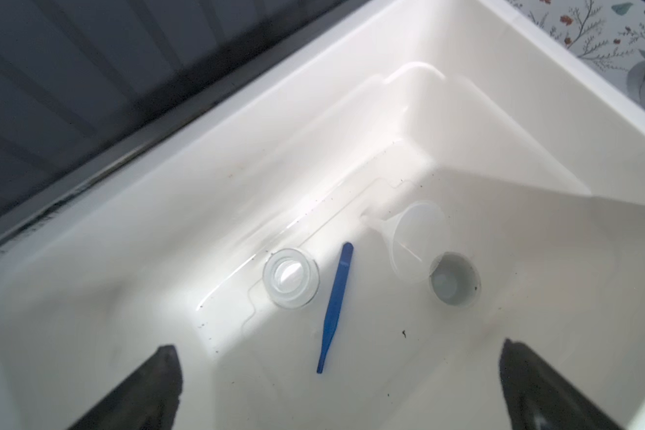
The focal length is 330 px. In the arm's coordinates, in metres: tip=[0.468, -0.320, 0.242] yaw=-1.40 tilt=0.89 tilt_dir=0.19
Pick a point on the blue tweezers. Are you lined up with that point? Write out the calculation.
Blue tweezers: pixel (333, 308)
Spot straight below the gripper: (342, 343)
Gap right in the picture ≈ -0.008 m
Gap up in the picture ≈ 0.027 m
Picture right, in the arm's axes = (cos(yaw), sin(yaw)) = (cos(-1.40), sin(-1.40)) = (0.170, -0.985)
Picture up, in the arm's axes = (-sin(yaw), cos(yaw)) = (0.985, 0.170)
Move = gap right * picture right + gap up * picture up = -0.008 * (0.170, -0.985) + 0.027 * (0.985, 0.170) = (0.025, 0.012) m
Goal = tip + move = (0.468, -0.320) + (0.025, 0.012) = (0.493, -0.308) m
Distance to move = sqrt(0.025^2 + 0.012^2) = 0.028 m
Lined up (within 0.02 m)? 0.028 >= 0.02, so no
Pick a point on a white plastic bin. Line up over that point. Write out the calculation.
White plastic bin: pixel (378, 49)
Spot straight below the gripper: (342, 343)
Gap right in the picture ≈ 0.028 m
Gap up in the picture ≈ 0.179 m
Picture right, in the arm's axes = (cos(yaw), sin(yaw)) = (cos(-1.40), sin(-1.40)) = (0.170, -0.985)
Picture up, in the arm's axes = (-sin(yaw), cos(yaw)) = (0.985, 0.170)
Move = gap right * picture right + gap up * picture up = 0.028 * (0.170, -0.985) + 0.179 * (0.985, 0.170) = (0.181, 0.003) m
Goal = tip + move = (0.468, -0.320) + (0.181, 0.003) = (0.649, -0.317) m
Distance to move = sqrt(0.181^2 + 0.003^2) = 0.181 m
Already lined up (within 0.02 m)? 0.181 >= 0.02, so no
